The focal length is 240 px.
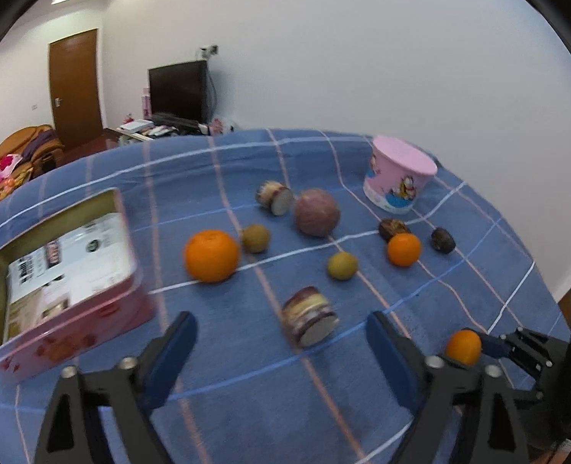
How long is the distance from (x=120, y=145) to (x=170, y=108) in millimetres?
885

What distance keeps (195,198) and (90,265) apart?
0.493ft

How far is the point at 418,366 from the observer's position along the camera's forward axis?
0.061m

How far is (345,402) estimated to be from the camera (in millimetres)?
123

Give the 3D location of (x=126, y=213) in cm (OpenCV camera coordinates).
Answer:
(-19.2, -2.6, 23.6)

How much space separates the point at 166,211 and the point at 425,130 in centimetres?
98.3

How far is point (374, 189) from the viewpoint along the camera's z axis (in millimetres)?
316

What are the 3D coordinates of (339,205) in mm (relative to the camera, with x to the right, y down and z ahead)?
(73, -36, 307)

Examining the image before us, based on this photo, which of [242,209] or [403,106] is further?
[403,106]

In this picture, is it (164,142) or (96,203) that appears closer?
(96,203)

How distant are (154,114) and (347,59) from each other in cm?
160.0

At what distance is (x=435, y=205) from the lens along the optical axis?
324 mm

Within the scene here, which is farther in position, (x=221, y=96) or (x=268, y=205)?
(x=221, y=96)

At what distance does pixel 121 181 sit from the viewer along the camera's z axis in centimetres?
23.9

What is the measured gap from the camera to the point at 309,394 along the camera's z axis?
0.416 feet

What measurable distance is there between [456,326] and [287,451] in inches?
7.52

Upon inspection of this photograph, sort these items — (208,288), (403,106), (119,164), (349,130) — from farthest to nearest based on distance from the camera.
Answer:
1. (349,130)
2. (403,106)
3. (119,164)
4. (208,288)

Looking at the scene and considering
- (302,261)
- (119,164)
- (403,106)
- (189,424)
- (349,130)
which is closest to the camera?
(189,424)

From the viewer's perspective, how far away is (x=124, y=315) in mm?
132

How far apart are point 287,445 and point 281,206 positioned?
0.231 metres

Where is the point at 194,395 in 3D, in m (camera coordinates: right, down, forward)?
(-0.059, 0.104, 0.116)

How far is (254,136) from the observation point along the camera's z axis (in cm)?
31.6

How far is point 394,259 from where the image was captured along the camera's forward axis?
8.93 inches
